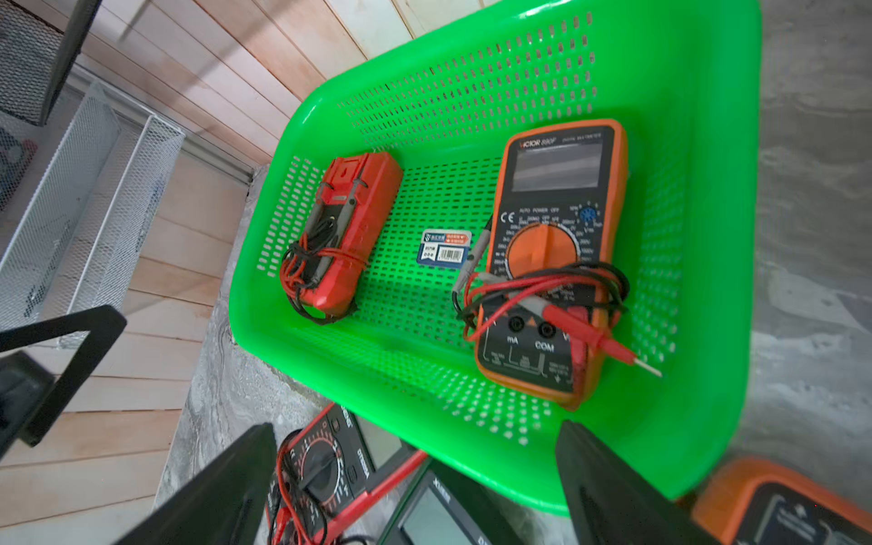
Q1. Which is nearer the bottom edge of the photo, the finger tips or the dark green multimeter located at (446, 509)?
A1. The dark green multimeter located at (446, 509).

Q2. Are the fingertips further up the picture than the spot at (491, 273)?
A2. Nope.

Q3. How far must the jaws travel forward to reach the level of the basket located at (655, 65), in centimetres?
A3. 14.5 cm.

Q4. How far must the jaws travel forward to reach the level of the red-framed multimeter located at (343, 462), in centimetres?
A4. 10.1 cm.

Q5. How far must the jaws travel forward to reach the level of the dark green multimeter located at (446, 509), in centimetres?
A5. 5.6 cm.

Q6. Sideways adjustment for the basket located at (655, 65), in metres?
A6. 0.136 m right.

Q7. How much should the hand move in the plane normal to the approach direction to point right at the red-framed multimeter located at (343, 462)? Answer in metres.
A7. 0.065 m left, then 0.166 m down.

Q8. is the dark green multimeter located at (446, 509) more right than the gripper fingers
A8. Yep.

